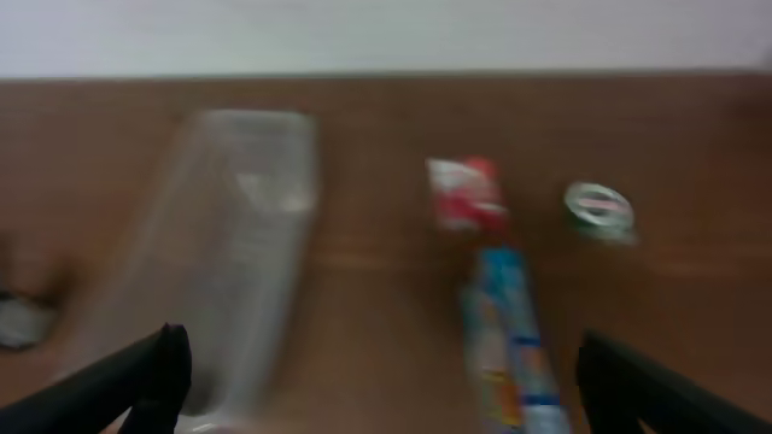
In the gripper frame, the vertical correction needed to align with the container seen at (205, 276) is 7 in down.
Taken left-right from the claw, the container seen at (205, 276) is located 8 in to the left.
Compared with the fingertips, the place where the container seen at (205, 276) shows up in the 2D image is higher.
